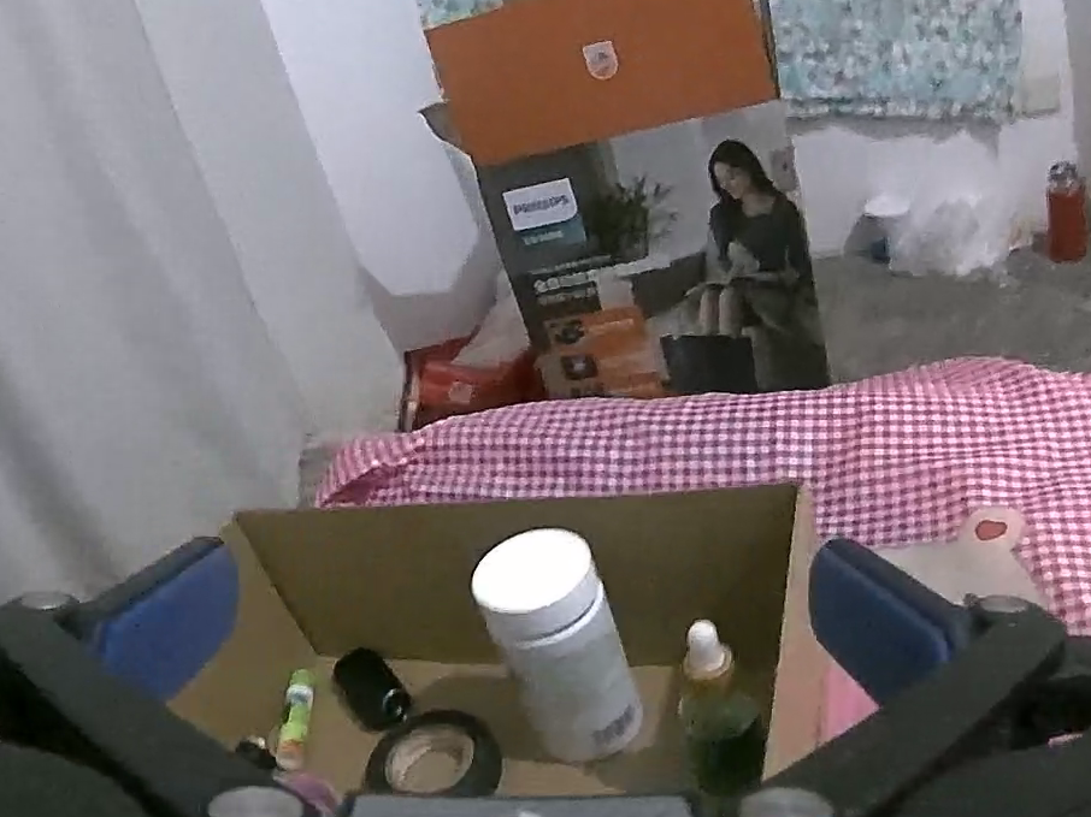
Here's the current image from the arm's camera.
Question: Wiping the photo from its left edge toward its right edge, which gets reached sooner, the black tape roll or the small green dropper bottle at x=711, y=704?
Answer: the black tape roll

Question: Viewing this photo the right way up, on which side of the small green dropper bottle at x=711, y=704 does the black tape roll appear: left or right?
Answer: left

Question: Suppose you stand behind the camera facing the same way. Which shoulder, left or right, is the green tube farther from?
Answer: right

Question: Which direction, left or right, is a sideways-moving arm going if it passes over the small black cap at x=371, y=686 before the white bottle at x=558, y=644?
Answer: right

Question: Suppose the green tube and a cup placed at the exact middle of the image trade positions. Which way does the cup travel, right or left?
Answer: left

